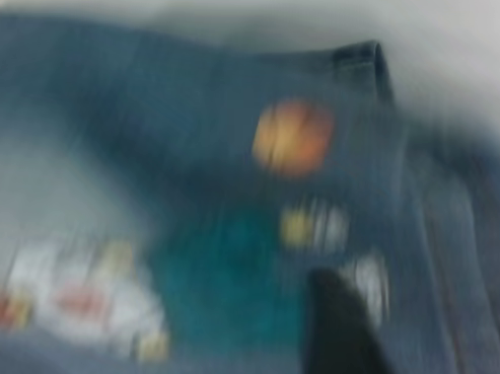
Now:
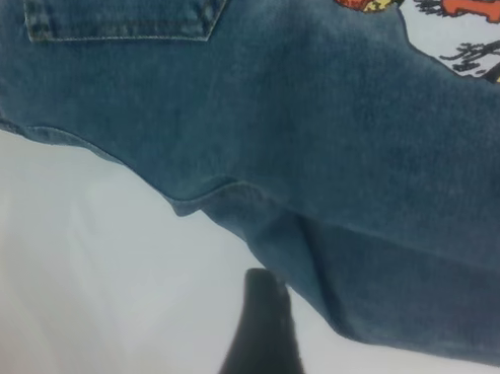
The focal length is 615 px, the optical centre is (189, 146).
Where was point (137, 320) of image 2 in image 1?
out of view
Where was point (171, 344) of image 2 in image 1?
out of view
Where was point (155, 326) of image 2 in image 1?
out of view
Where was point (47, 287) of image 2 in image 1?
out of view
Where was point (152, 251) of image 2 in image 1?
out of view
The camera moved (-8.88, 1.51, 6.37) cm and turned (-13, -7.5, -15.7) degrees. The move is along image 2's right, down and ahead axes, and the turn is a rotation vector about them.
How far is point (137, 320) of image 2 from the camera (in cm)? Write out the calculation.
Match in image 1: out of view, so can't triangulate
Depth by eye: about 40.7 cm
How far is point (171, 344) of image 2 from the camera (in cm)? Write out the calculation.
Match in image 1: out of view, so can't triangulate
Depth by eye: about 38.7 cm
